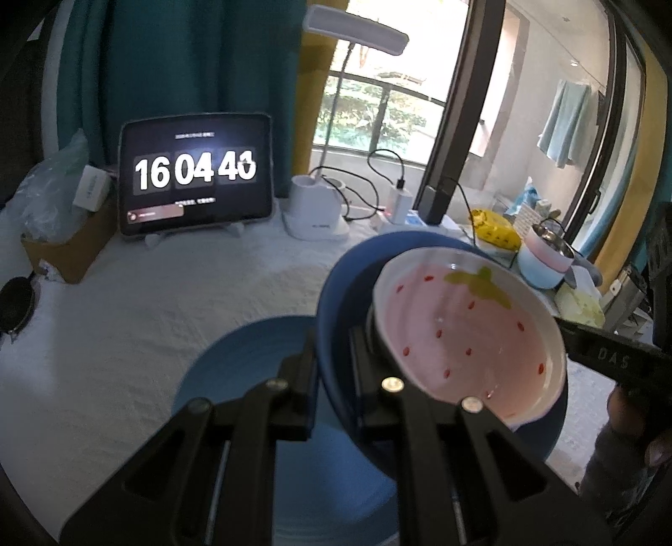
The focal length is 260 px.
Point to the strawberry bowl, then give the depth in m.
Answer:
[465, 337], 0.160 m

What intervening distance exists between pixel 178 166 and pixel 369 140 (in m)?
1.886

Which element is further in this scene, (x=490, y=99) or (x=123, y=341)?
(x=490, y=99)

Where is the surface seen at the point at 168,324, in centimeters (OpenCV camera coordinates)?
(-17.0, 5.5, 22.2)

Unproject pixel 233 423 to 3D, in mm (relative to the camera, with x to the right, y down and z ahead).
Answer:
(-31, 47, 65)

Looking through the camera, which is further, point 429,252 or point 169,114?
point 169,114

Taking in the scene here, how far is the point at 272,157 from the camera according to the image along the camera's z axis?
373mm

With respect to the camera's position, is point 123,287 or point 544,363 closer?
point 544,363

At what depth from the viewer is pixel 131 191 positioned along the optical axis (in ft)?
0.888

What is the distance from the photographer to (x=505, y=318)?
0.148 m

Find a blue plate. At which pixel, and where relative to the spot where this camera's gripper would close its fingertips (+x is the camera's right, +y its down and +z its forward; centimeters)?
(251, 369), offset (-6.8, 4.8, 6.6)

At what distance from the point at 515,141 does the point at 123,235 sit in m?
2.783

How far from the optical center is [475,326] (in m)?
0.160

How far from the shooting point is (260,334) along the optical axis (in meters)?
0.204

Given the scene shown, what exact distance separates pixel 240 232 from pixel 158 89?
29.0 centimetres

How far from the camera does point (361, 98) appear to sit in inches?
64.32

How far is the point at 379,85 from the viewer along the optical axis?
1.568 m

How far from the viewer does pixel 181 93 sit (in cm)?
28.0

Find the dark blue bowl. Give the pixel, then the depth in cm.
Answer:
(336, 294), 12.5 cm

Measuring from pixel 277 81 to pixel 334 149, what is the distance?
1.722 metres
